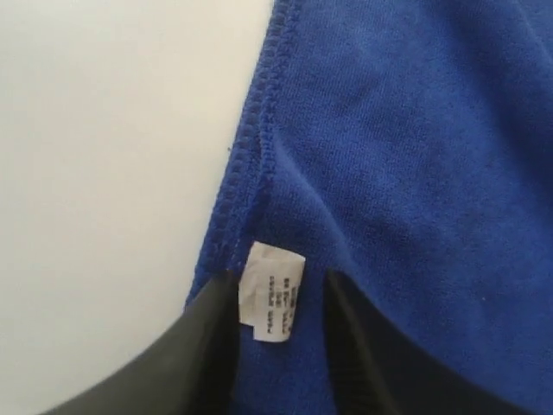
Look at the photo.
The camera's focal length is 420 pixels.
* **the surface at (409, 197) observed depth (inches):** 5.8
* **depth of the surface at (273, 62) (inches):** 5.8
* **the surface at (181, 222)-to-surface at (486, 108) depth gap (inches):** 1.2
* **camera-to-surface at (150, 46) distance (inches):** 5.6
